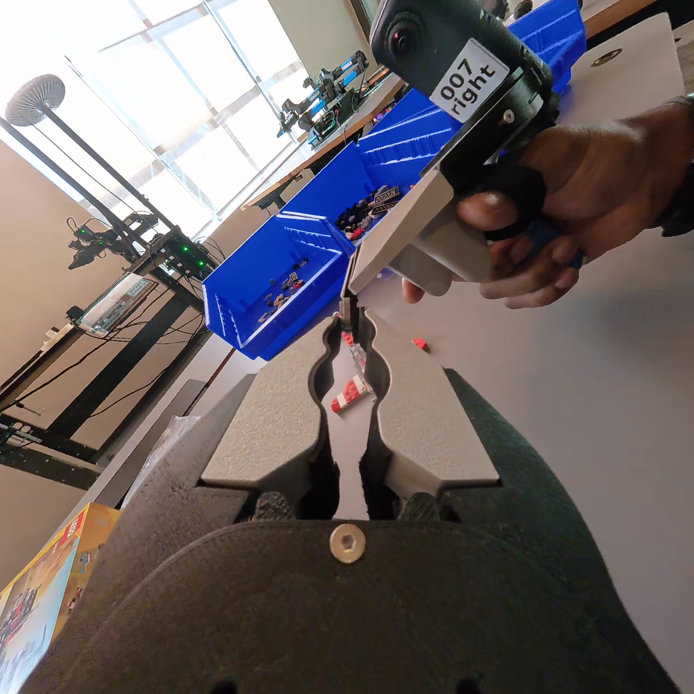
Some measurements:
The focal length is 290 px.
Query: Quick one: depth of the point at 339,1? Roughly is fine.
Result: 3.9 metres
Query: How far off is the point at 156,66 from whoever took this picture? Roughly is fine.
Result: 2.5 metres
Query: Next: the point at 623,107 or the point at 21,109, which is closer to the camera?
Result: the point at 623,107
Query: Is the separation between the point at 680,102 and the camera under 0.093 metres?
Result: no
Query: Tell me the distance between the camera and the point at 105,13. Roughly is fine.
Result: 2.2 metres
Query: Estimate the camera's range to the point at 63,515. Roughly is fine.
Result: 2.0 metres
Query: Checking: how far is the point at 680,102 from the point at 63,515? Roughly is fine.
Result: 3.0 metres
